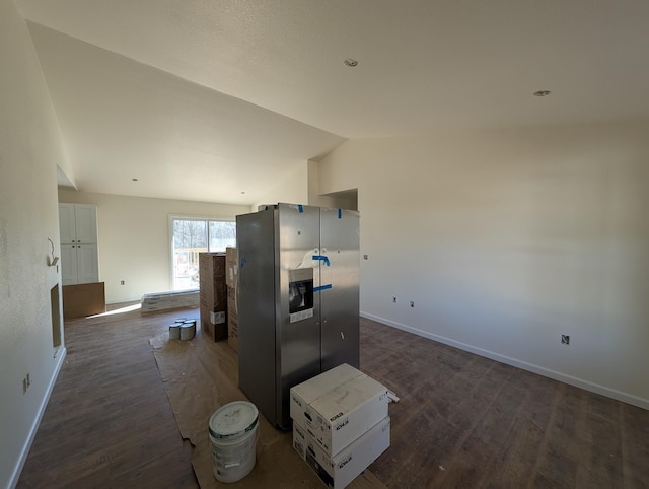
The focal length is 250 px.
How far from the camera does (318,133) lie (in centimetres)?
430

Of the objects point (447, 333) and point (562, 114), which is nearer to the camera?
point (562, 114)

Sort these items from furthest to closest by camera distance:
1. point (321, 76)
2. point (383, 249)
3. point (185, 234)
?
point (185, 234), point (383, 249), point (321, 76)

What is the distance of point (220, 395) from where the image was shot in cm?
240

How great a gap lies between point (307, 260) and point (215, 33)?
1.78 m

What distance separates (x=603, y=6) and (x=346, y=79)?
5.08ft

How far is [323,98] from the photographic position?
262 centimetres

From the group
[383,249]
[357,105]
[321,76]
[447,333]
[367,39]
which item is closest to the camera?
[367,39]

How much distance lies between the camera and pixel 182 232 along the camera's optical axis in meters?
6.71

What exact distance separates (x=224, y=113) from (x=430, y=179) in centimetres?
307

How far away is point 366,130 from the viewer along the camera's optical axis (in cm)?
369

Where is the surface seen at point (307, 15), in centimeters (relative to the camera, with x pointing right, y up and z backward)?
(-10, 139, -150)

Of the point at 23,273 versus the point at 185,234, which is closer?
the point at 23,273

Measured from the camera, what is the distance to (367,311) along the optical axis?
15.2 feet

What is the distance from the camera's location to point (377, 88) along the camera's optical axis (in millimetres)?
2271

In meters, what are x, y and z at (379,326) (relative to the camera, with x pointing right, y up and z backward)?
(0.94, -1.39, -4.21)

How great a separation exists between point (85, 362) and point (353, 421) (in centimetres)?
339

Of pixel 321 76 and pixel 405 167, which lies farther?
pixel 405 167

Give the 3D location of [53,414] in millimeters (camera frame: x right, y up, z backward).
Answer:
(-2309, -1446, -2104)

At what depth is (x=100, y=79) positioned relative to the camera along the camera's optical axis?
2.69 metres

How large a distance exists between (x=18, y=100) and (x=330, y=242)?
2591 millimetres

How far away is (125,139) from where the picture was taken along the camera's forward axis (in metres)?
3.79

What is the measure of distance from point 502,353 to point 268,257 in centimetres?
310
